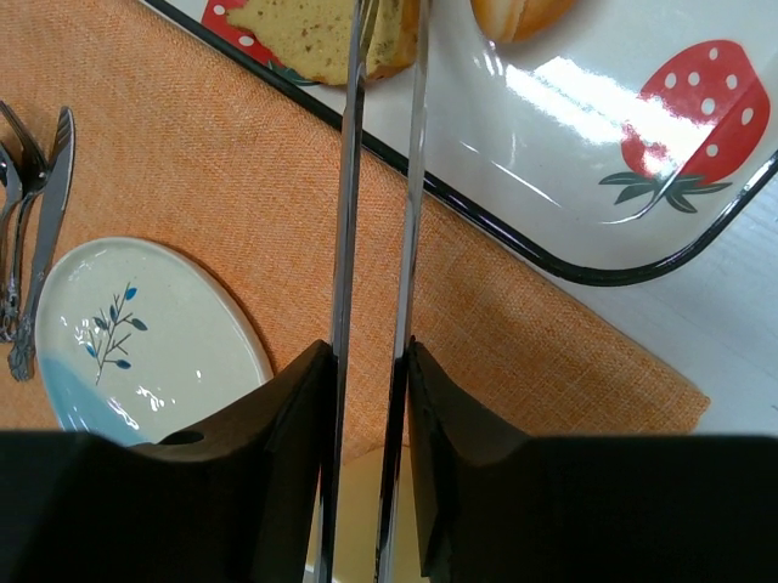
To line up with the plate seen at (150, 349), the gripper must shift left.
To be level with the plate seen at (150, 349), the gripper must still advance 0.085 meters.
